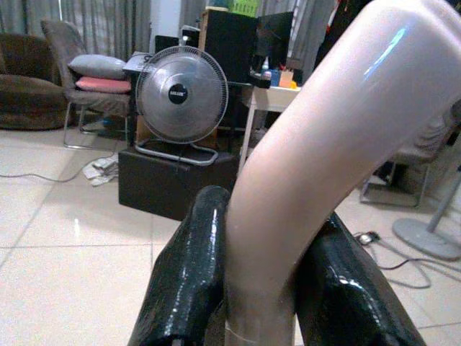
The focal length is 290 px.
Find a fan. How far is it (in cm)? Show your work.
Position in the image: (181, 86)
Endpoints: (136, 95), (224, 111)
Size in pixels = √((224 − 136)² + (111 − 95)²) = 89 px
Physical size ≈ 37.2 cm
Depth = focal length × physical size ÷ size in pixels = 290 × 37.2 ÷ 89 = 121.2 cm
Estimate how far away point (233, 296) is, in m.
0.070
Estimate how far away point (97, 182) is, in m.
1.492
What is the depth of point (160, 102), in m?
1.198
